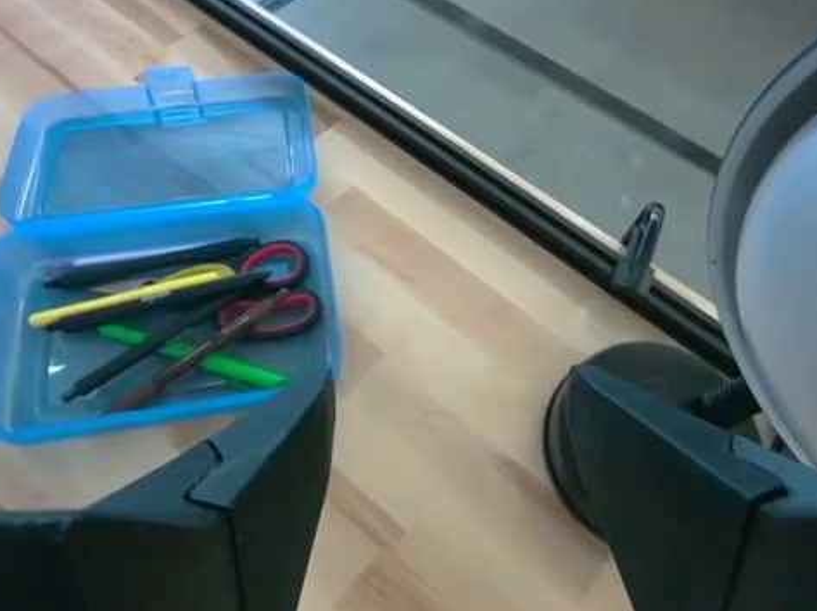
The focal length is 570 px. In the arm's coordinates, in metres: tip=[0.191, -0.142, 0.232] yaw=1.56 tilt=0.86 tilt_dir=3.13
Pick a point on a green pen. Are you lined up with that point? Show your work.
Green pen: at (242, 371)
Spot straight below the gripper: (429, 536)
Gap right in the picture ≈ -0.117 m
Gap up in the picture ≈ 0.094 m
Picture right, in the arm's axes = (cos(yaw), sin(yaw)) = (cos(1.56), sin(1.56)) = (0.011, 1.000)
Picture up, in the arm's axes = (-sin(yaw), cos(yaw)) = (-1.000, 0.011)
Move = gap right × picture right + gap up × picture up = -0.117 × (0.011, 1.000) + 0.094 × (-1.000, 0.011) = (-0.095, -0.116) m
New position = tip + move = (0.191, -0.142) + (-0.095, -0.116) = (0.096, -0.258) m
Distance to move = √((-0.095)² + (-0.116)²) = 0.150 m
Lined up (within 0.02 m)? 0.150 ≥ 0.02, so no
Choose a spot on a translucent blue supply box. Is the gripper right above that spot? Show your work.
Translucent blue supply box: at (158, 252)
Spot straight below the gripper: (429, 536)
Gap right in the picture ≈ -0.188 m
Gap up in the picture ≈ 0.180 m
Picture right, in the arm's axes = (cos(yaw), sin(yaw)) = (cos(1.56), sin(1.56)) = (0.011, 1.000)
Picture up, in the arm's axes = (-sin(yaw), cos(yaw)) = (-1.000, 0.011)
Move = gap right × picture right + gap up × picture up = -0.188 × (0.011, 1.000) + 0.180 × (-1.000, 0.011) = (-0.182, -0.186) m
New position = tip + move = (0.191, -0.142) + (-0.182, -0.186) = (0.009, -0.328) m
Distance to move = √((-0.182)² + (-0.186)²) = 0.260 m
Lined up (within 0.02 m)? 0.260 ≥ 0.02, so no
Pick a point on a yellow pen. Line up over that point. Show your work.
Yellow pen: at (121, 299)
Spot straight below the gripper: (429, 536)
Gap right in the picture ≈ -0.200 m
Gap up in the picture ≈ 0.139 m
Picture right, in the arm's axes = (cos(yaw), sin(yaw)) = (cos(1.56), sin(1.56)) = (0.011, 1.000)
Picture up, in the arm's axes = (-sin(yaw), cos(yaw)) = (-1.000, 0.011)
Move = gap right × picture right + gap up × picture up = -0.200 × (0.011, 1.000) + 0.139 × (-1.000, 0.011) = (-0.141, -0.198) m
New position = tip + move = (0.191, -0.142) + (-0.141, -0.198) = (0.050, -0.340) m
Distance to move = √((-0.141)² + (-0.198)²) = 0.243 m
Lined up already (within 0.02 m)? 0.243 ≥ 0.02, so no
